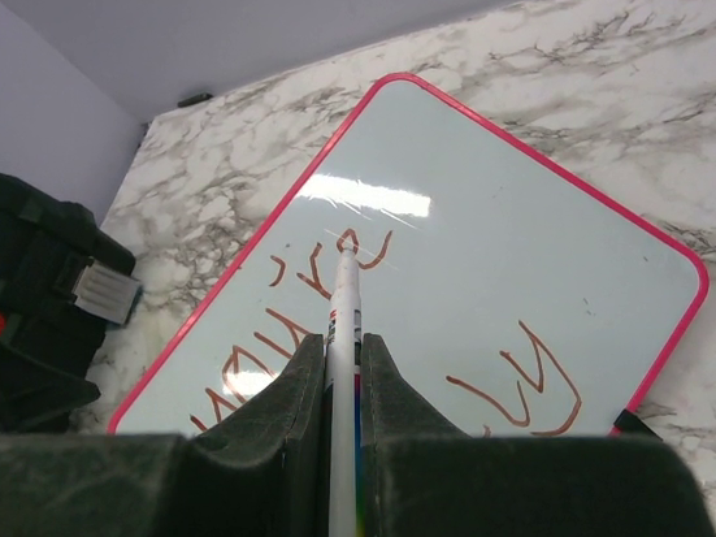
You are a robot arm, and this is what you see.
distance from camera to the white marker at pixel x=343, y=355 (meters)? 0.133 meters.
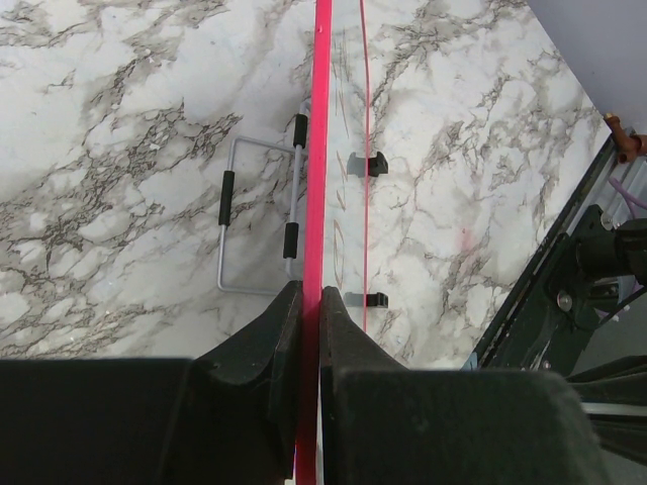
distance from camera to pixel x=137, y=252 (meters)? 0.339 meters.
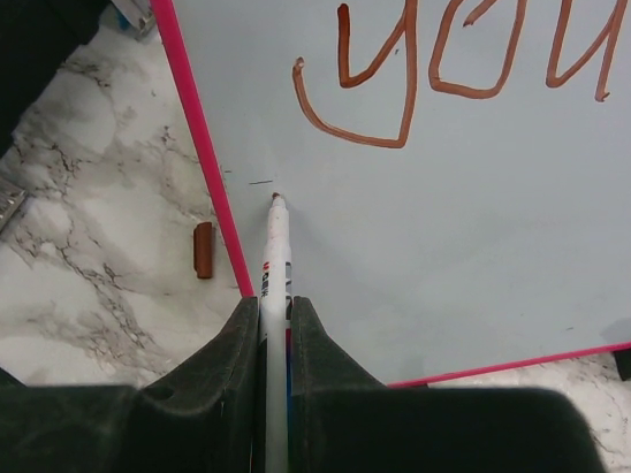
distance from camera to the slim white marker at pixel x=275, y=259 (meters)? 0.149 meters.
